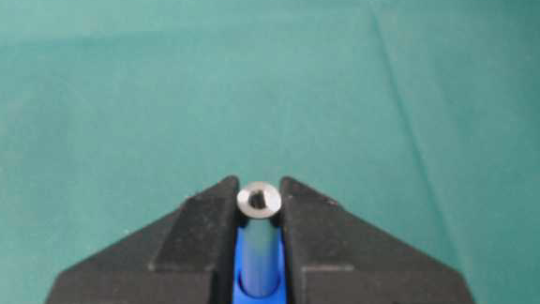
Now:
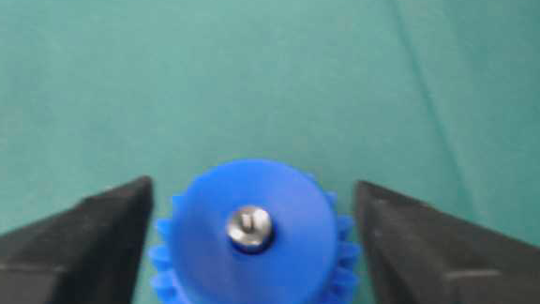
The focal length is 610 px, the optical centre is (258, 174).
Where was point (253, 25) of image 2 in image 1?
[261, 85]
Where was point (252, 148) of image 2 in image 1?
hidden
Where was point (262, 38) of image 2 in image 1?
[268, 98]
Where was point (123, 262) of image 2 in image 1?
on the gripper
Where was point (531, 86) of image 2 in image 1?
[511, 148]
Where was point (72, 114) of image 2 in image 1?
[95, 163]
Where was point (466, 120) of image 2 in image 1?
[452, 178]
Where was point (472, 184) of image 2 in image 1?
[456, 237]
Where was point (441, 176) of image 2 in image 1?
[427, 229]
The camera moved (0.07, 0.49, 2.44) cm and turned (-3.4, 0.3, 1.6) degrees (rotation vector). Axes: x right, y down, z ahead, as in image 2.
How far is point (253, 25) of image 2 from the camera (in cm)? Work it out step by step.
In image 1: (261, 85)
Lens distortion: small
Corrected for the turn = (261, 85) rotated by (3.4, -0.3, -1.6) degrees = (255, 48)
Shift in y = 48 − 25 = 23 px
Pixels from centre = 48 − 174 = -126 px
Depth = (focal length × move down − pixels from centre × move ahead) / shift = (610 × 0.49 − (-126) × 2.44) / 23 = (298.9 − (-307.44)) / 23 = 606.34 / 23 = 26.4 cm
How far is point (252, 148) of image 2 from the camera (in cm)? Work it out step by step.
In image 1: hidden, so can't triangulate
Estimated depth ≈ 23.8 cm
